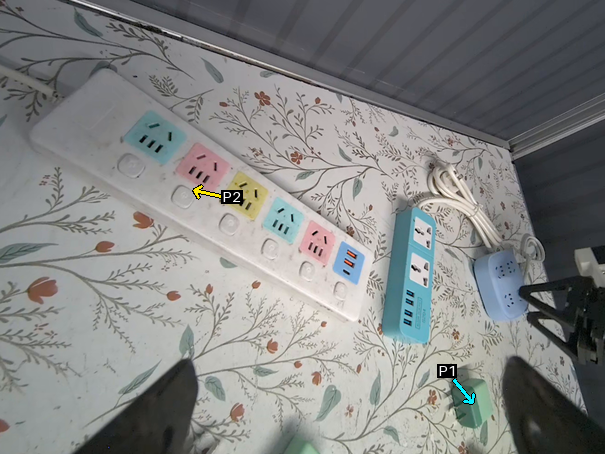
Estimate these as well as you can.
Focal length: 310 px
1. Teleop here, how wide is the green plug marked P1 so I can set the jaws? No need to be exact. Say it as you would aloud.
five centimetres
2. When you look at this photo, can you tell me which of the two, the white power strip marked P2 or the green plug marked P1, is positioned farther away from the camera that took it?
the green plug
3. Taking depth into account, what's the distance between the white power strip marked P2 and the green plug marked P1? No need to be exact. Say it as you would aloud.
thirty-nine centimetres
